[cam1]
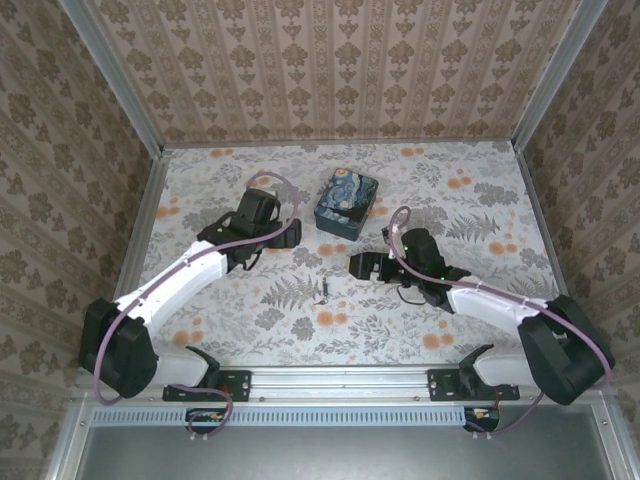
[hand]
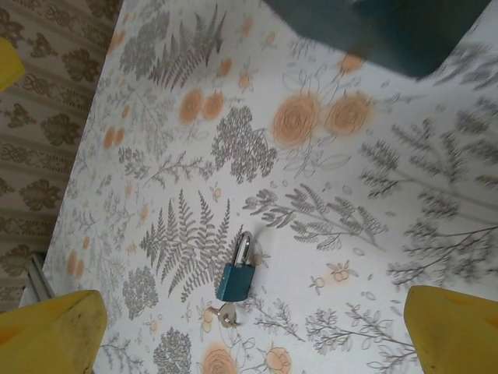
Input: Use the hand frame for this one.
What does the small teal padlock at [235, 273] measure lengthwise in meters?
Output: Maybe 0.049 m.
